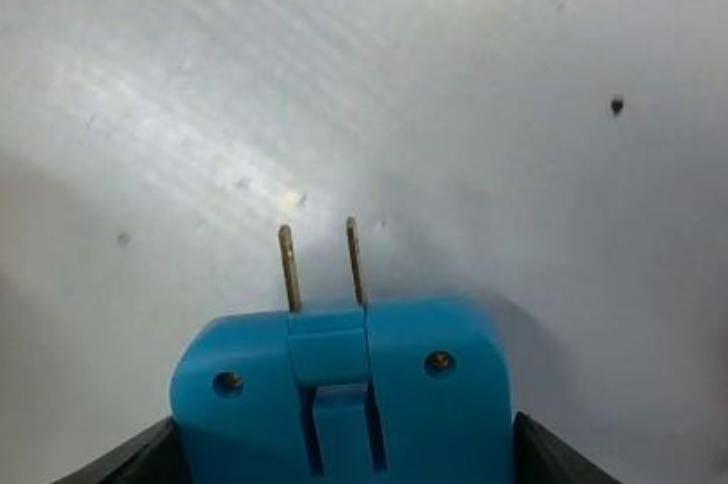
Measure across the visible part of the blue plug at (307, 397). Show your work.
Real size ≈ 6.3 cm
Edge pixels: (173, 408), (507, 383)
Apparent size = √((507 - 173)² + (408 - 383)²) = 335 px
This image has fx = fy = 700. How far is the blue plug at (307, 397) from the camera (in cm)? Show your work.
Depth = focal length · real size / apparent size = 700 · 6.3 / 335 = 13.2 cm
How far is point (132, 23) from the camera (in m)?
0.149
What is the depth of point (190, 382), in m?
0.130
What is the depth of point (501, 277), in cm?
15.6
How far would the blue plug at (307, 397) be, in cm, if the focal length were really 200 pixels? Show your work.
Depth = focal length · real size / apparent size = 200 · 6.3 / 335 = 3.8 cm
